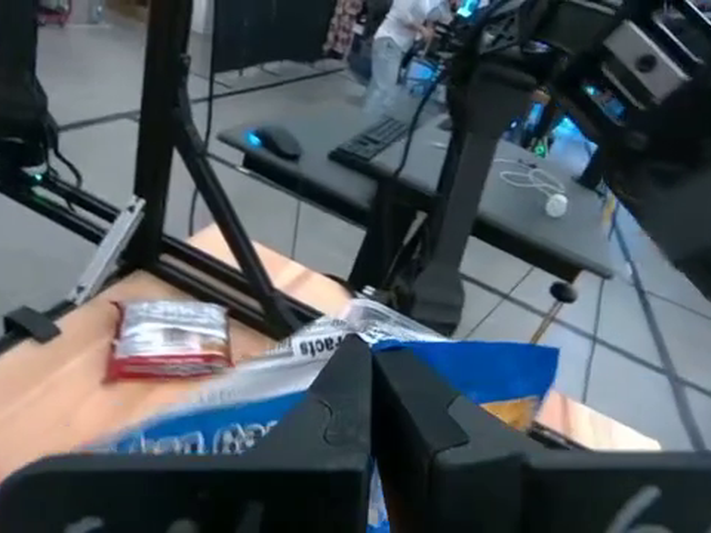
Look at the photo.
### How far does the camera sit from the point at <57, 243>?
1.868 m

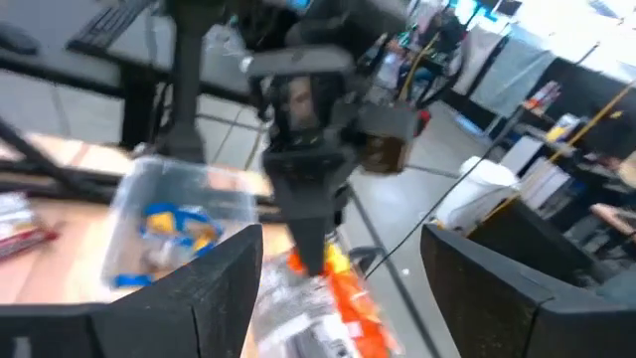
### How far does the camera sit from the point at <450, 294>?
0.087 m

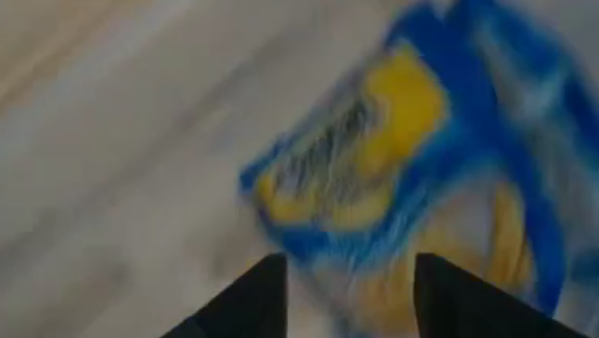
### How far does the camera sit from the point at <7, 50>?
0.296 m

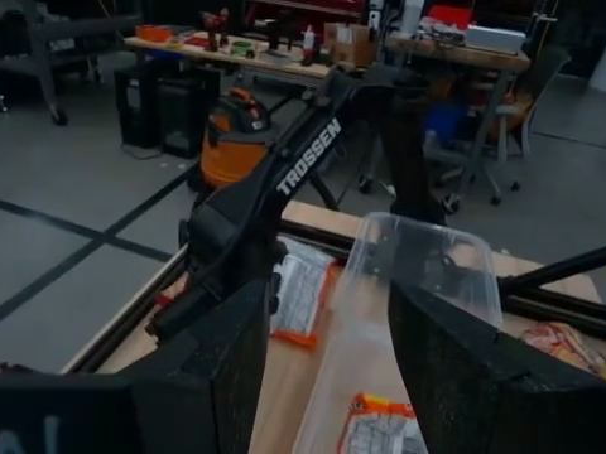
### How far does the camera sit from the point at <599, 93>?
5.768 m

